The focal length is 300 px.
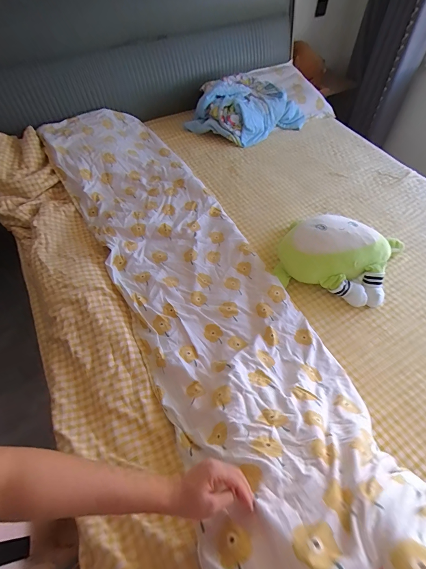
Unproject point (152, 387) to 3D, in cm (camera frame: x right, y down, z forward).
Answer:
(-16.3, 27.8, 81.2)

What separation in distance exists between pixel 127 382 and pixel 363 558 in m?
0.62

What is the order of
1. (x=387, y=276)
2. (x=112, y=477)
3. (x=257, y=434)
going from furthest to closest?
(x=387, y=276)
(x=257, y=434)
(x=112, y=477)

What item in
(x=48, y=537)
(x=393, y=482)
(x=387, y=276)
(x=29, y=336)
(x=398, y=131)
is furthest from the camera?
(x=398, y=131)

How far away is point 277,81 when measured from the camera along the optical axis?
1741 millimetres

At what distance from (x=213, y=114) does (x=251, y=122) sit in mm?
223

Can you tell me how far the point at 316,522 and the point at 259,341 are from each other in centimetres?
50.6

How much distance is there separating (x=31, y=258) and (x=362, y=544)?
1.11 m

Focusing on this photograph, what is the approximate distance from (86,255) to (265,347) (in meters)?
0.69

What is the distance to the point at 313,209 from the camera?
128.0cm

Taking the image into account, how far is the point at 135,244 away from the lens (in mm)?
1101

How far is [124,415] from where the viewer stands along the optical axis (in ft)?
2.46

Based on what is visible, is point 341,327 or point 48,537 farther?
point 341,327

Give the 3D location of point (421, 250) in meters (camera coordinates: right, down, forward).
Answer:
(0.772, -0.125, 1.119)

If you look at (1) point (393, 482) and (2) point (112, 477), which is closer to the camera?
(2) point (112, 477)

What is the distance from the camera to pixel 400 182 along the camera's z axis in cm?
135.4

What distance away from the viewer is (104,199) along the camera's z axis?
49.18 inches

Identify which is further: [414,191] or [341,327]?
[414,191]

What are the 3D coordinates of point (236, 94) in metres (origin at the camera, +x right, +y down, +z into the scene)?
(0.125, -1.013, 1.611)

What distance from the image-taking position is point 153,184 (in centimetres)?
133.4

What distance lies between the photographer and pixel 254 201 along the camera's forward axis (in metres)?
1.31

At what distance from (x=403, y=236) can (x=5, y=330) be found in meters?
1.80

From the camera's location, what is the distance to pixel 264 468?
1.587 ft
